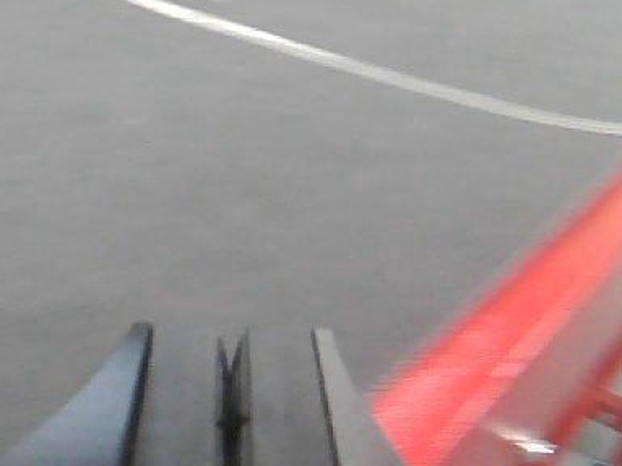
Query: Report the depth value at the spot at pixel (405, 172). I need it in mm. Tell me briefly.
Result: The depth of the spot at pixel (405, 172) is 504mm.
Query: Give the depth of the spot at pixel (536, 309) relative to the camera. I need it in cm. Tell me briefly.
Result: The spot at pixel (536, 309) appears at a camera distance of 38cm.
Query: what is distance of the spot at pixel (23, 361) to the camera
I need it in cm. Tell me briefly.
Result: Looking through the camera, the spot at pixel (23, 361) is about 30cm away.
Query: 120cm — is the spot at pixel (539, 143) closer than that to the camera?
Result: yep
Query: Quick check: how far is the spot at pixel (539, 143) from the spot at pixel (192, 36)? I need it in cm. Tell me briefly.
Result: The 3D distance between the spot at pixel (539, 143) and the spot at pixel (192, 36) comes to 32cm.
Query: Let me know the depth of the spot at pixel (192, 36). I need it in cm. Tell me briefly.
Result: The spot at pixel (192, 36) sits 71cm from the camera.
